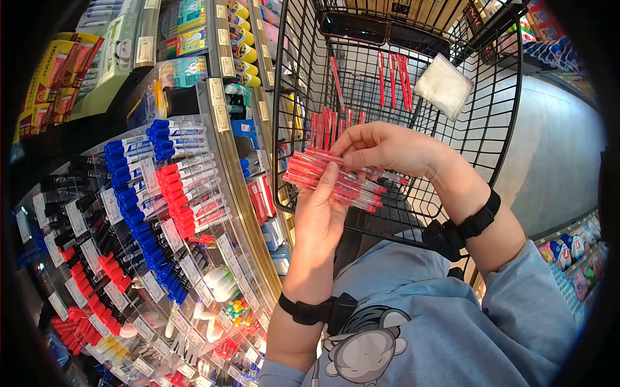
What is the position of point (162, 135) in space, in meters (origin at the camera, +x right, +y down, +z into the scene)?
(-0.279, -0.115, 0.284)

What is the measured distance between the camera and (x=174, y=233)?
1.083 feet

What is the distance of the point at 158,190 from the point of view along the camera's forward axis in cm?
31.0

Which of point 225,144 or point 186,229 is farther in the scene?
point 225,144

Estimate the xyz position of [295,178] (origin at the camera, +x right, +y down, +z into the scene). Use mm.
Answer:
(-22, -25, 278)

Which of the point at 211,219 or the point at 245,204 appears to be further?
the point at 245,204

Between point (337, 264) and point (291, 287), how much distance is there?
0.526 metres

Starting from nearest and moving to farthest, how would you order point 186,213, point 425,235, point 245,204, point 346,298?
point 425,235 → point 346,298 → point 186,213 → point 245,204

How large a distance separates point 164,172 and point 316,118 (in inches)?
13.76

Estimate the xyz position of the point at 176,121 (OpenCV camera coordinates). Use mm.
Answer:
(-270, -150, 309)

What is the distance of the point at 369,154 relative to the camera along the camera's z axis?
0.216 m

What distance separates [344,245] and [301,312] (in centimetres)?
52.1

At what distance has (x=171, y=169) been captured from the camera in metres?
0.296

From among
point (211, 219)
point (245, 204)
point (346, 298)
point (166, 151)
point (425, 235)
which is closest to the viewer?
point (425, 235)

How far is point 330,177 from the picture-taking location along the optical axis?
250mm

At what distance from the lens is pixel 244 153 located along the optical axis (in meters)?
0.621

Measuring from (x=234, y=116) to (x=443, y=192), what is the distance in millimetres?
620

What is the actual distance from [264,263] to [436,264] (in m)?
0.435

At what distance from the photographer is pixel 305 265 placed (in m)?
0.249

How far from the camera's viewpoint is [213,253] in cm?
43.1

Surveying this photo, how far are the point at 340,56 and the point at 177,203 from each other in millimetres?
999

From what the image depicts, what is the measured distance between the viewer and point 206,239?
0.370 metres

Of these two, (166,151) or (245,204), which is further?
(245,204)
